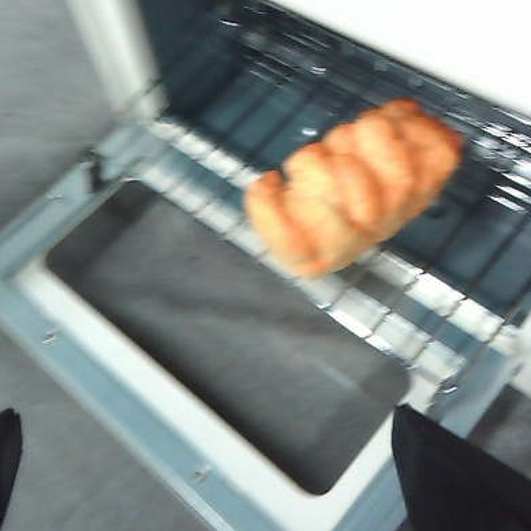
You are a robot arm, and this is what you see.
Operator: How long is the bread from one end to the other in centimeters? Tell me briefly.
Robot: Probably 10.4 centimetres.
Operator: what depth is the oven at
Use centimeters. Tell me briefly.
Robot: About 37.3 centimetres from the camera.
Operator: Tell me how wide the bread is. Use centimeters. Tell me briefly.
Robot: About 6.0 centimetres, judging by the image.
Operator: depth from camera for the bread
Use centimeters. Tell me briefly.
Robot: Maybe 28.6 centimetres.
